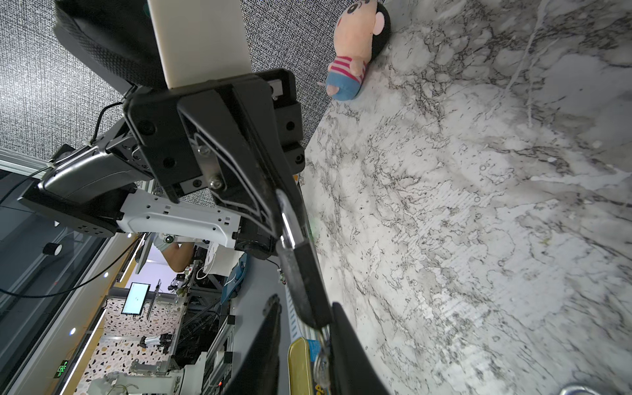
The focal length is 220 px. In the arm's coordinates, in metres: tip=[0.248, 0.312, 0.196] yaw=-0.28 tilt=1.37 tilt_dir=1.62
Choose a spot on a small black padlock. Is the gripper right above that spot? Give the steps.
Small black padlock: at (300, 273)
Spot straight below the gripper: (507, 347)
Offset right in the picture ≈ 0.023 m (measured parallel to the ground, though from here the point appears left of the landing spot)
Offset up in the picture ≈ 0.007 m
Picture right, in the arm's axes = (cos(yaw), sin(yaw)) = (cos(-0.28), sin(-0.28)) = (0.961, -0.276)
Picture up, in the arm's axes = (-sin(yaw), cos(yaw)) = (0.276, 0.961)
Move = offset right × picture right + offset up × picture up = 0.023 × (0.961, -0.276) + 0.007 × (0.276, 0.961) = (0.024, 0.000) m
New position = tip + move = (0.248, 0.312) + (0.024, 0.000) = (0.272, 0.312) m
Length of the move = √(0.024² + 0.000²) = 0.024 m
Lined up (within 0.02 m)? 0.024 ≥ 0.02, so no
